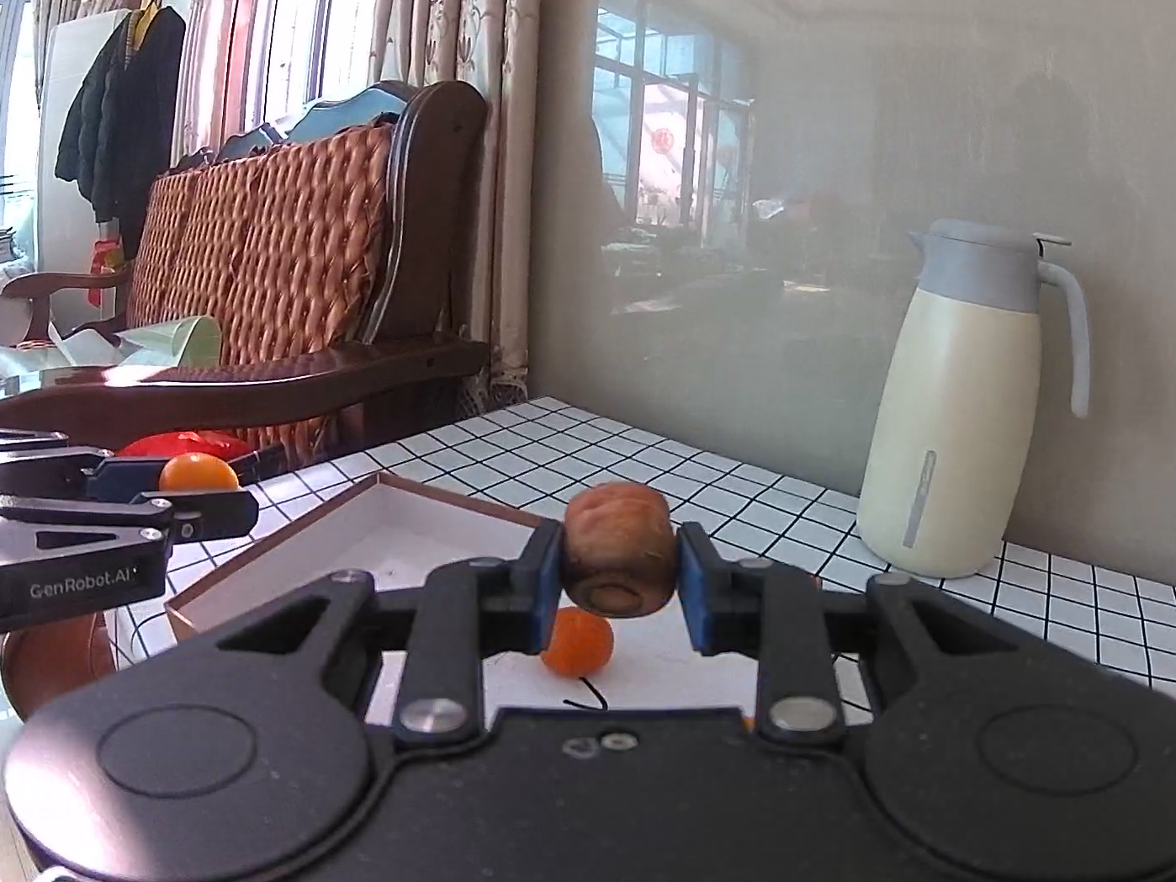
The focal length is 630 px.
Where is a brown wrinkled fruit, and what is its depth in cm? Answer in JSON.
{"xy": [618, 556], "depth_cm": 12.7}
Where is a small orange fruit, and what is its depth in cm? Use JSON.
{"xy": [578, 640], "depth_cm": 32.0}
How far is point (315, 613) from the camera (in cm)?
7.8
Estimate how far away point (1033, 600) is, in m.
0.400
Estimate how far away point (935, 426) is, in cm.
41.7
